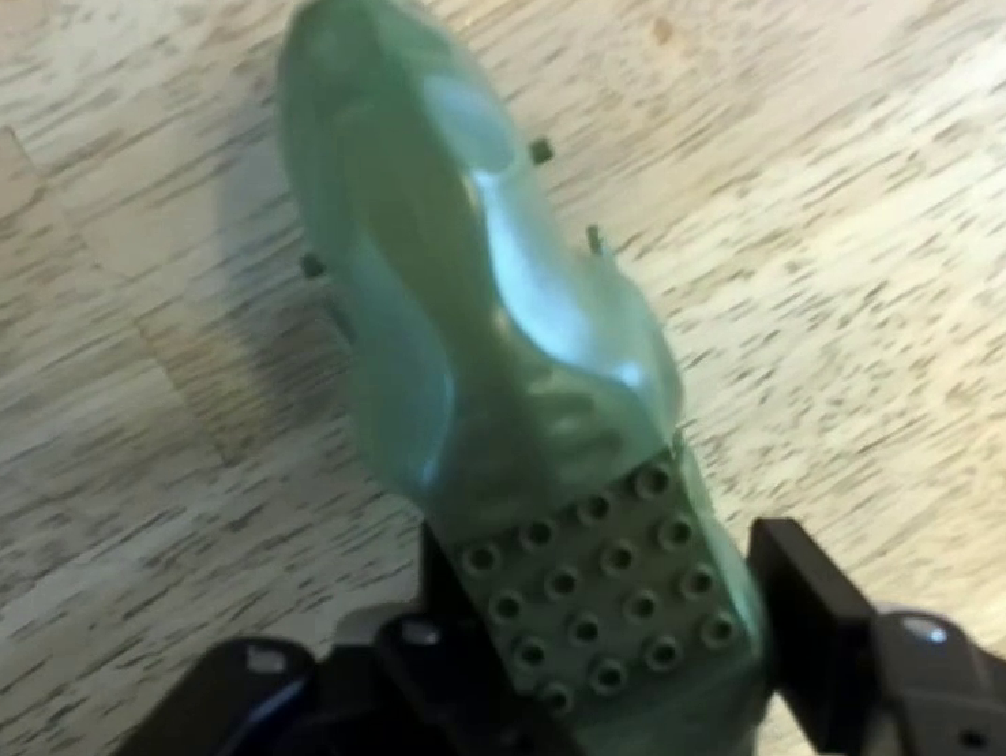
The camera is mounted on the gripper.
To grasp the dinosaur toy at x=466, y=272, the gripper must open about 4.2 cm.
The maximum extent of the dinosaur toy at x=466, y=272 is roughly 11.6 cm.
